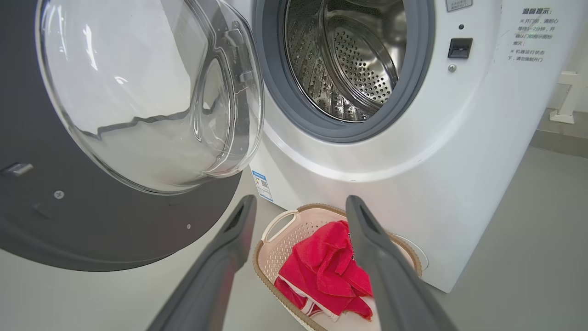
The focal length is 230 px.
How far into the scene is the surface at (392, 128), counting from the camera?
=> 14.3 in
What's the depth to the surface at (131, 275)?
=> 25.2 in
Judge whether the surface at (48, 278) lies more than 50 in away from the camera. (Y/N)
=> N
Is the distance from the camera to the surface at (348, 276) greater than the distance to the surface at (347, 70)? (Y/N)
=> N
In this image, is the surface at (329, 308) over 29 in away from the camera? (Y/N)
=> N
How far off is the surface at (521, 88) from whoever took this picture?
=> 8.9 in
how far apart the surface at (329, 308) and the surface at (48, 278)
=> 35.4 in
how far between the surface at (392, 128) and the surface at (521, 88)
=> 6.3 in
